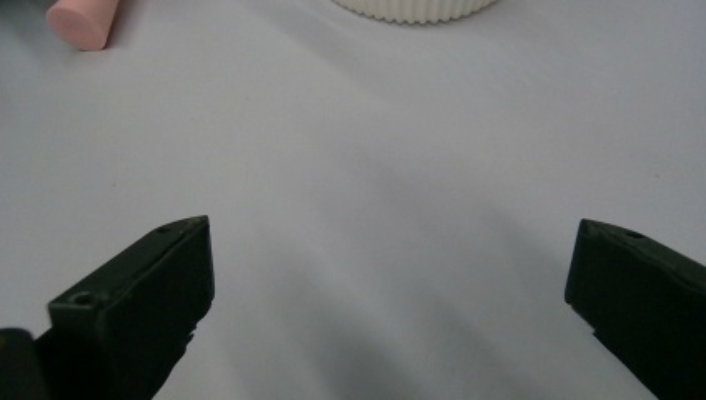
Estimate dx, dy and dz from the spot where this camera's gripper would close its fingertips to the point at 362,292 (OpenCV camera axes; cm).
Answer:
(-0.5, 2.9, 2.6)

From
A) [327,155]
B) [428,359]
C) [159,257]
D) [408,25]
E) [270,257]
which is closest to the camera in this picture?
[159,257]

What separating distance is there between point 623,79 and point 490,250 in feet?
0.420

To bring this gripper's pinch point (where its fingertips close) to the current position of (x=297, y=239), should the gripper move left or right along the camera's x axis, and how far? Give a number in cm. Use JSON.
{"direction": "left", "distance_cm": 3.2}

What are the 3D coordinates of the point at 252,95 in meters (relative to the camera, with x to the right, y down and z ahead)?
(-0.057, -0.059, 0.204)

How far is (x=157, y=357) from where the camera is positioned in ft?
0.207

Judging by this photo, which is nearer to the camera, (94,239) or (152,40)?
(94,239)

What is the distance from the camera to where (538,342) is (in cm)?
12.3

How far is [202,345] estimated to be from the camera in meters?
0.133

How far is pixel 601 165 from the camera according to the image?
159 millimetres

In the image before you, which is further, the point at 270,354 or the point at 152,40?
the point at 152,40

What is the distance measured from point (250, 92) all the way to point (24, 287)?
5.44 inches

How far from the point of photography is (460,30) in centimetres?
21.9

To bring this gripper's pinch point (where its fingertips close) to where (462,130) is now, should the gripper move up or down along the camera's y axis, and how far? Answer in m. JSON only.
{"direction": "up", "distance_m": 0.040}

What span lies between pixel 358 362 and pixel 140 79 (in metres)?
0.210

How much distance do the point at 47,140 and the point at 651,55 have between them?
33.5cm

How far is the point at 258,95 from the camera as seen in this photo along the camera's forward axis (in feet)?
0.669

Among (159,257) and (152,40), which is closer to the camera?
(159,257)

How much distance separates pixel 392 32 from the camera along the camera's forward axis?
22.4cm

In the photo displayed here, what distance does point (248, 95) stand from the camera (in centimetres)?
20.5

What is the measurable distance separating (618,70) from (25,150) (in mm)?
323

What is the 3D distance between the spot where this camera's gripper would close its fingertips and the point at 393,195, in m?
0.050

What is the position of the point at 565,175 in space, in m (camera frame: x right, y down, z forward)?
(0.094, -0.010, 0.158)

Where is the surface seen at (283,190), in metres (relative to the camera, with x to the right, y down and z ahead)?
(-0.032, -0.004, 0.167)

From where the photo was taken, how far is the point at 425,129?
180 millimetres

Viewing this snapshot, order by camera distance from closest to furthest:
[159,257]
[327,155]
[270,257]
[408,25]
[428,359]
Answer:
[159,257]
[428,359]
[270,257]
[327,155]
[408,25]
